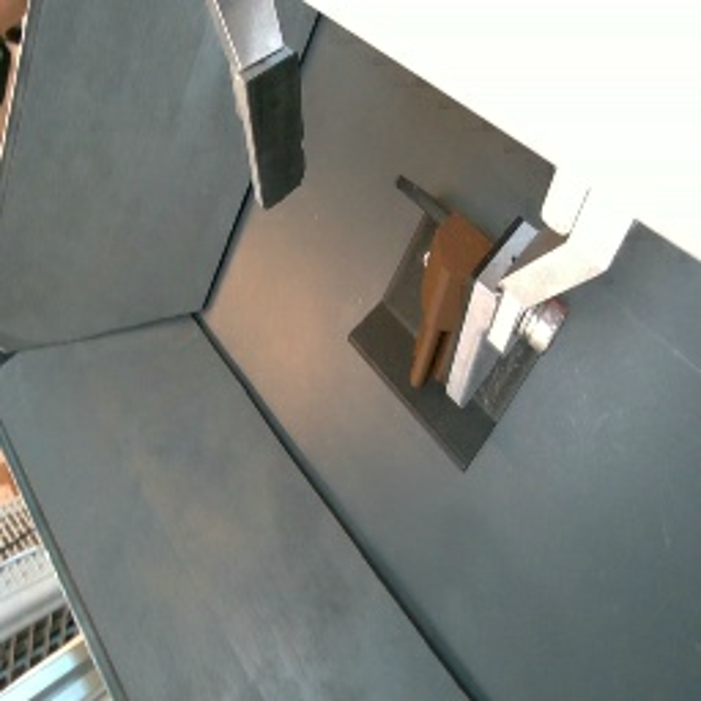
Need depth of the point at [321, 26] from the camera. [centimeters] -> About 38.6 centimeters
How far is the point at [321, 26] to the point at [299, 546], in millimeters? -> About 355 millimeters
